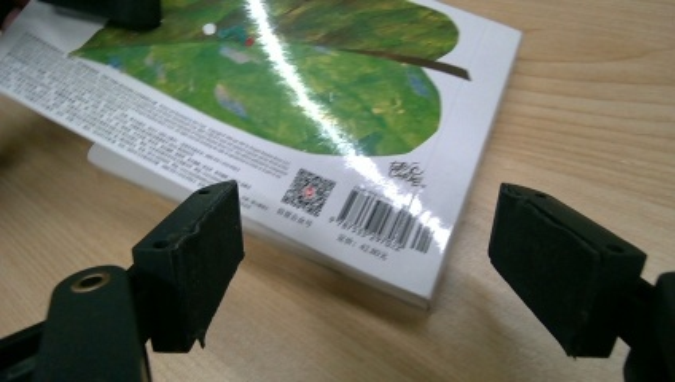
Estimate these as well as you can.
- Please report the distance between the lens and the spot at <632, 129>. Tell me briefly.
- The range from the camera to the spot at <632, 129> is 13.5 cm.
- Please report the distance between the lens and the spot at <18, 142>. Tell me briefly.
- The range from the camera to the spot at <18, 142> is 20.8 cm.
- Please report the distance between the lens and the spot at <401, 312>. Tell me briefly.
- The range from the camera to the spot at <401, 312> is 11.7 cm.
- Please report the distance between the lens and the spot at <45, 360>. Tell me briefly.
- The range from the camera to the spot at <45, 360> is 4.6 cm.
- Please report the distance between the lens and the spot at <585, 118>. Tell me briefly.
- The range from the camera to the spot at <585, 118> is 14.2 cm.
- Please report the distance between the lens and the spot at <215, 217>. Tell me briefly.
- The range from the camera to the spot at <215, 217> is 7.8 cm.
